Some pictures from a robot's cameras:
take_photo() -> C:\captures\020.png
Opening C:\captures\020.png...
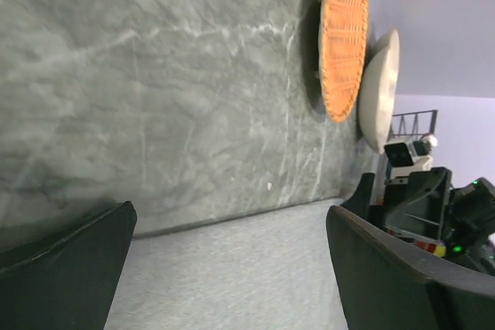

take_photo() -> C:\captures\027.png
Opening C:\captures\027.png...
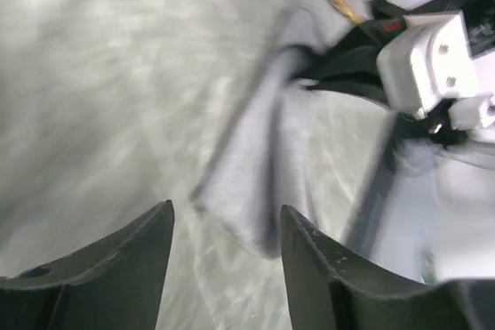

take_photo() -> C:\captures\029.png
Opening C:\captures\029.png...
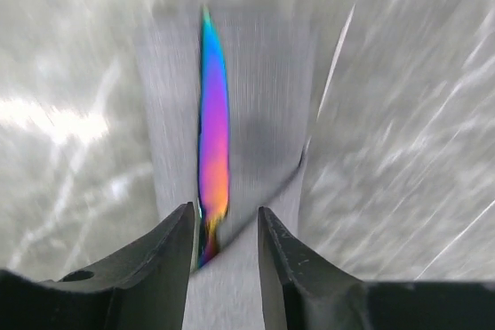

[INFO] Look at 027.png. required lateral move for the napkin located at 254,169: Right.
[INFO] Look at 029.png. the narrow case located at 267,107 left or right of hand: Right.
